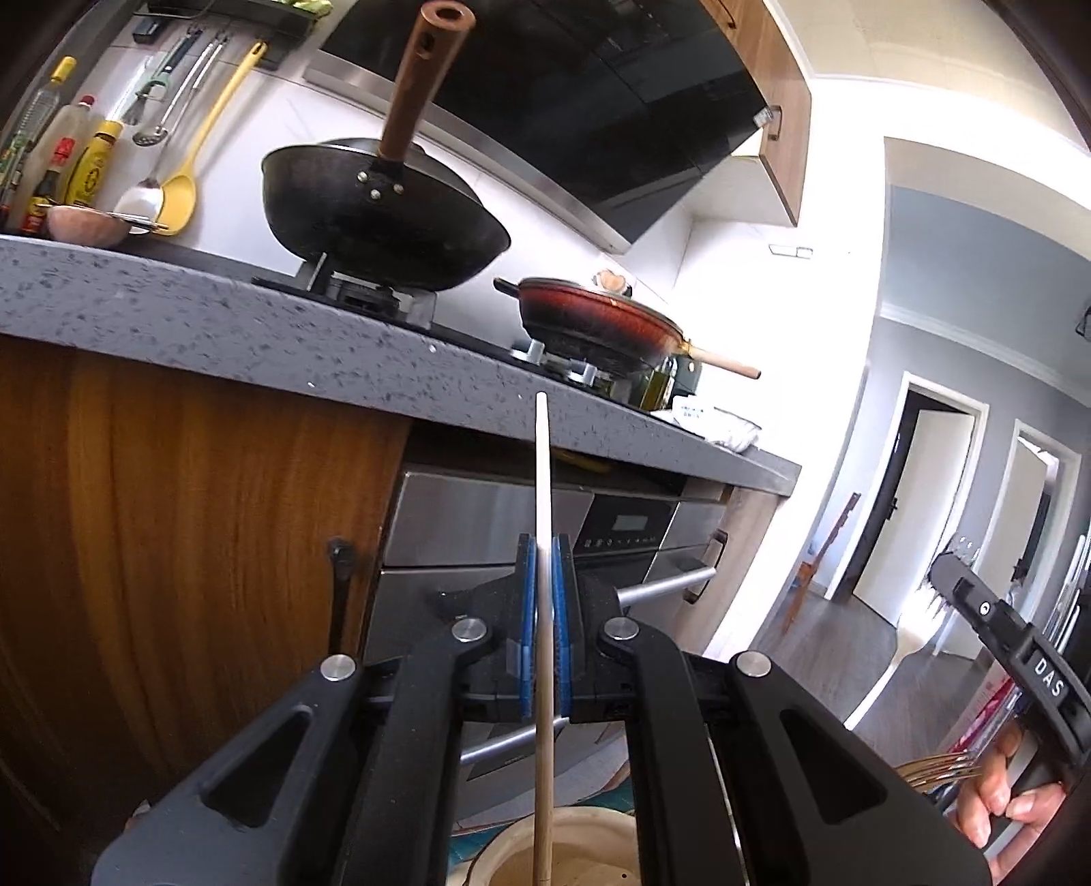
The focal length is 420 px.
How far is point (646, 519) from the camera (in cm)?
49.5
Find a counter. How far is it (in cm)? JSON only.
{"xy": [204, 314], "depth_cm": 13.1}
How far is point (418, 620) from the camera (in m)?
0.309
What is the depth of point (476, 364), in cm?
23.6
